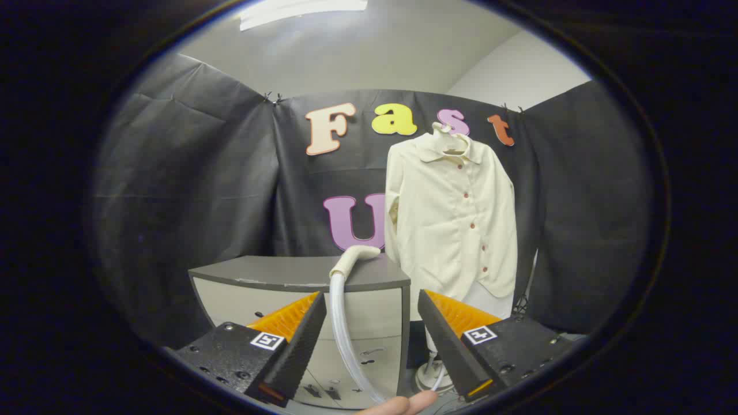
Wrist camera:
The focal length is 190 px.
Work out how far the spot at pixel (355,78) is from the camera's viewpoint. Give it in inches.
67.4

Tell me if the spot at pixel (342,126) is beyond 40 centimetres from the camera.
Yes

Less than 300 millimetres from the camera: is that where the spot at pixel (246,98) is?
No

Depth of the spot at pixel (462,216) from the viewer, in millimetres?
481

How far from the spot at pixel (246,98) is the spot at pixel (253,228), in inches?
27.4

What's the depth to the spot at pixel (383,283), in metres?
0.317

